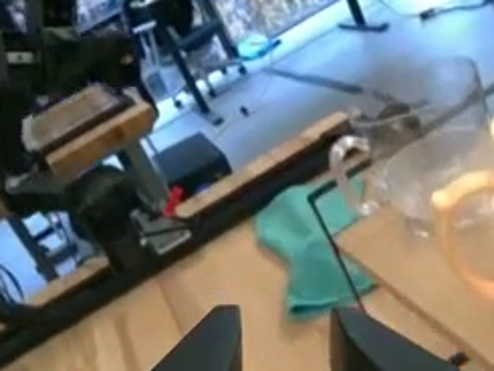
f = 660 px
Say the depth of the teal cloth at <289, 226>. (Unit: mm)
794

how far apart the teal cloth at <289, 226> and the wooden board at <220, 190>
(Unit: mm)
225

